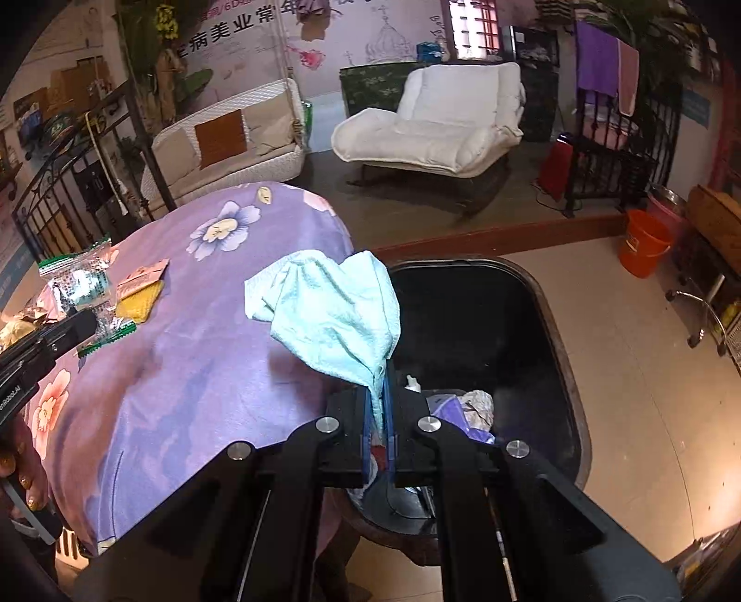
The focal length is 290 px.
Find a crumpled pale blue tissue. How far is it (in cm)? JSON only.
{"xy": [334, 305], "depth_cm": 11.6}
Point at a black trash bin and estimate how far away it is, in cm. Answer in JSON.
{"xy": [565, 372], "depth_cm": 20.6}
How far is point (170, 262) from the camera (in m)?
0.375
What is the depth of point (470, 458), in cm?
6.3
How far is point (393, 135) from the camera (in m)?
1.136
